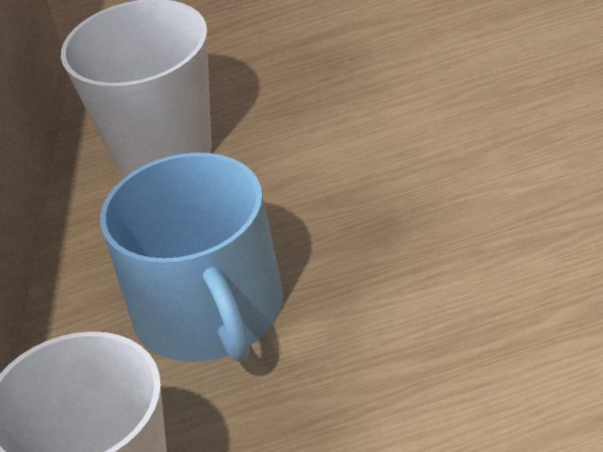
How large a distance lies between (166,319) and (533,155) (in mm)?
260

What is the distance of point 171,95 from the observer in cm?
85.8

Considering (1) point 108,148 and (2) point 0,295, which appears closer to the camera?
(2) point 0,295

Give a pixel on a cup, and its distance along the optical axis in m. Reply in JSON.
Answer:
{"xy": [149, 104], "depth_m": 0.856}

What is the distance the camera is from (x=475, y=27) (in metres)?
0.990

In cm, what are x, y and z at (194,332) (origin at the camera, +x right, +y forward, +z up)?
(-5.8, 77.5, -5.8)

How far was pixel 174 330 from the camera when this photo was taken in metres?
0.776

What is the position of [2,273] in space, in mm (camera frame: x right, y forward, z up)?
(-169, 805, -27)

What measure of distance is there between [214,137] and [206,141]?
0.026 metres

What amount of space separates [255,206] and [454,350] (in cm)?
13.3

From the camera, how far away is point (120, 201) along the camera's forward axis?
795 mm

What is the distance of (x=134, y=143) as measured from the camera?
883 millimetres

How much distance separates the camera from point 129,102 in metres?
0.853

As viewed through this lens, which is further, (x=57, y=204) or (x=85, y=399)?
(x=57, y=204)

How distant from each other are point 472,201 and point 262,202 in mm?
152

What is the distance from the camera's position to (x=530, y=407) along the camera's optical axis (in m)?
0.733

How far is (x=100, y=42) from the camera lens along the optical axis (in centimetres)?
91.1

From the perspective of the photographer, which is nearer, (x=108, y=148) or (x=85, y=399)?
(x=85, y=399)
